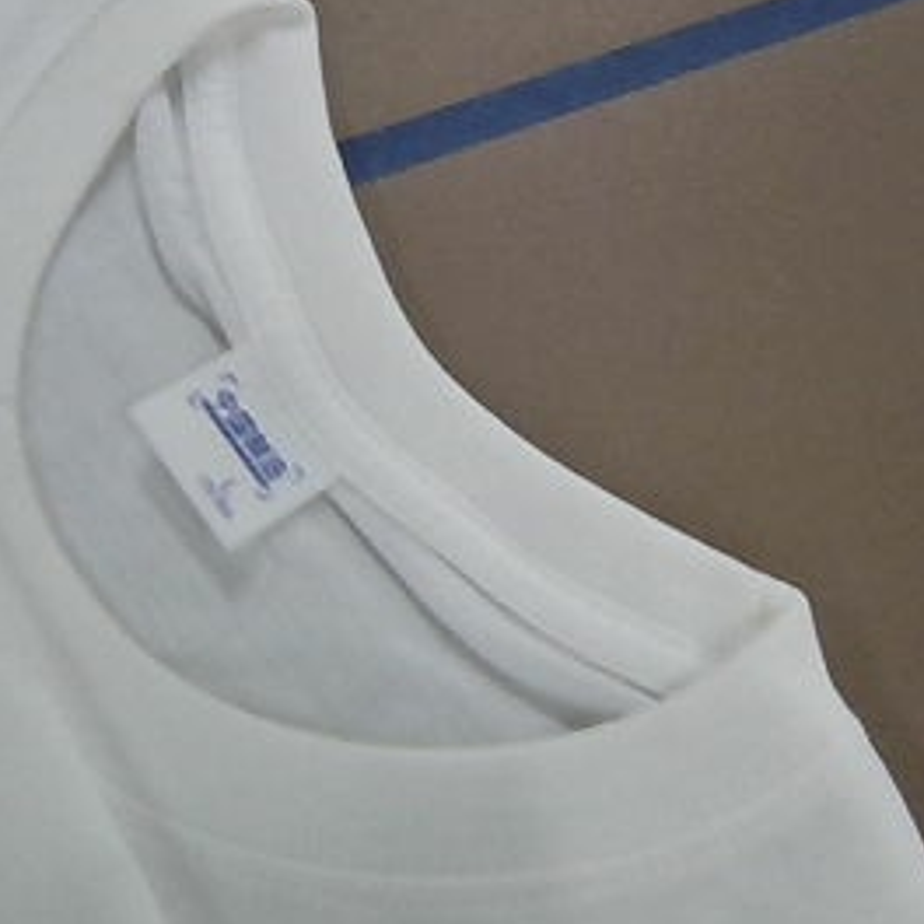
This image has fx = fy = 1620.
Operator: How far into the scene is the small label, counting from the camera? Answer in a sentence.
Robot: Measured from the camera, the small label is 28.7 centimetres away.
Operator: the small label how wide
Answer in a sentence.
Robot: For the small label, the width is 2.3 centimetres.
